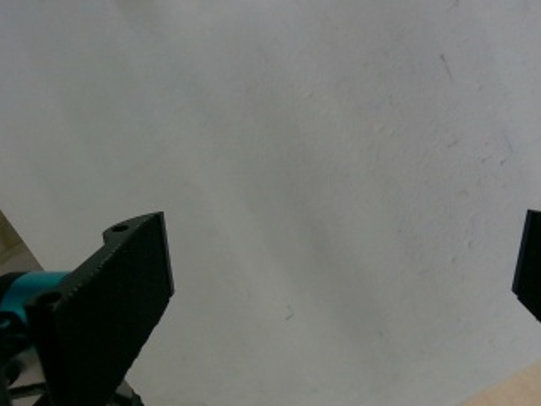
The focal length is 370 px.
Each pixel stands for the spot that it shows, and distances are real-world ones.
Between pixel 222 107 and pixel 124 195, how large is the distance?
0.225 ft

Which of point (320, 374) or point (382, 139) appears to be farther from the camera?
point (320, 374)

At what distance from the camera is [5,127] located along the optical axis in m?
0.195

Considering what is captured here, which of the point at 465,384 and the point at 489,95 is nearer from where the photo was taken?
the point at 489,95

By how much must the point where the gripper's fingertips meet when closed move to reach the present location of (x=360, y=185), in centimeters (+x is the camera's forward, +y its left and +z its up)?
(8.1, -3.0, 1.6)

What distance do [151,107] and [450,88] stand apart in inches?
6.05

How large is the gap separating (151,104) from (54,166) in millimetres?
59

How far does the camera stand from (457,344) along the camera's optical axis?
20.4cm

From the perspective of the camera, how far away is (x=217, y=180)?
7.68 inches

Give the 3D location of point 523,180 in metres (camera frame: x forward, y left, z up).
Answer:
(0.189, -0.138, 0.013)

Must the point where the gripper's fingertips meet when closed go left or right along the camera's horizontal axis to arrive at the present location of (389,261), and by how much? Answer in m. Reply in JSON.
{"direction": "right", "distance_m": 0.047}

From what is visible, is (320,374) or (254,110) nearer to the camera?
(254,110)

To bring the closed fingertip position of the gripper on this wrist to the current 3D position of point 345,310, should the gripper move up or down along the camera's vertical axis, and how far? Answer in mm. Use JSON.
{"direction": "down", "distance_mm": 54}

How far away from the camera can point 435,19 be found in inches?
7.02

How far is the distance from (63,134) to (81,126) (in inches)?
0.41

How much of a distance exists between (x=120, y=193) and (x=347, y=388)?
0.548ft

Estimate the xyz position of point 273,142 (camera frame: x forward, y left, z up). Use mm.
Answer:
(191, -2, 31)

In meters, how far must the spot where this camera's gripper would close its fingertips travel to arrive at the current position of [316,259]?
0.092

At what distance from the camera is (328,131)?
0.620ft

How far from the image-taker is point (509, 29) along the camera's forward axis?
17.7 centimetres

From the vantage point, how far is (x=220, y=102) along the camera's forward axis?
0.619 feet

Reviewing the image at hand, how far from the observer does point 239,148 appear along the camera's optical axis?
19.2 cm

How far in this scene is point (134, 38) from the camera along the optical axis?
185 mm

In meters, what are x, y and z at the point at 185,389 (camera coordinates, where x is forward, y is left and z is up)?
(0.214, 0.048, -0.107)

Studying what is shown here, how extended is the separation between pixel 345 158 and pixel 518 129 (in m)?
0.094
